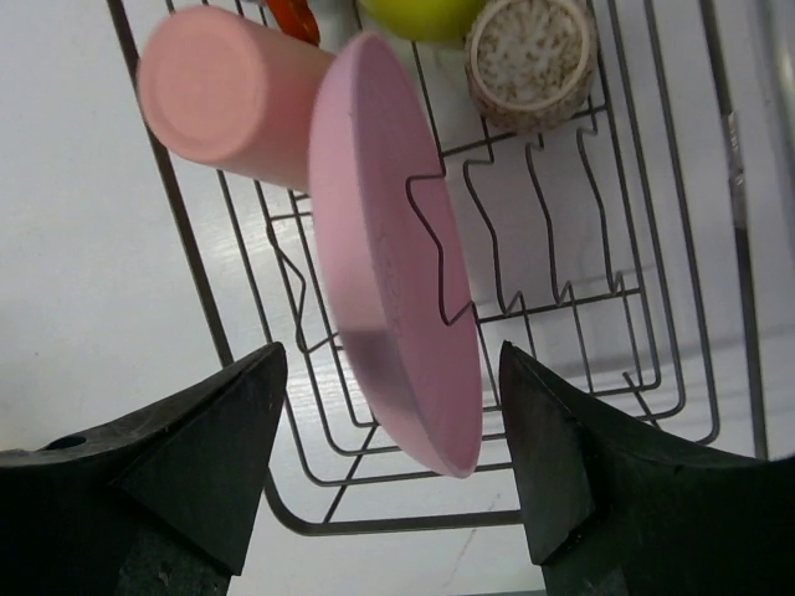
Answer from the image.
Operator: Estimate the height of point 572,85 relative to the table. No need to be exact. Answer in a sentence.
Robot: Point 572,85 is 6 centimeters above the table.
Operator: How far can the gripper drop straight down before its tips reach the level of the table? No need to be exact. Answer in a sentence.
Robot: The fingertips are 20 centimeters off the table.
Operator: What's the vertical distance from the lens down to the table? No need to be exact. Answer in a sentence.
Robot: The lens's height over the table is 33 centimeters.
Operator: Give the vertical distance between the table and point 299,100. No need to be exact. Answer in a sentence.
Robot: Relative to the table, the height of point 299,100 is 13 centimeters.
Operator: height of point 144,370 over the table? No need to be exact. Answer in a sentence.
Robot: Measured up from the table, point 144,370 is at 0 centimeters.
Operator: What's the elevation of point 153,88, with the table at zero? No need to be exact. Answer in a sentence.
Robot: Relative to the table, the height of point 153,88 is 15 centimeters.
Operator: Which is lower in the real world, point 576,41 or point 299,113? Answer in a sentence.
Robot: Of point 576,41 and point 299,113, point 576,41 is lower.
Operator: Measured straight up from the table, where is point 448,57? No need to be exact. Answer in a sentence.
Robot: Point 448,57 is 0 centimeters above the table.
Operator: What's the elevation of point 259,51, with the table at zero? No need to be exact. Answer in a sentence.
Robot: Relative to the table, the height of point 259,51 is 15 centimeters.
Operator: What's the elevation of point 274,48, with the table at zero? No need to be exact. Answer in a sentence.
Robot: Relative to the table, the height of point 274,48 is 14 centimeters.
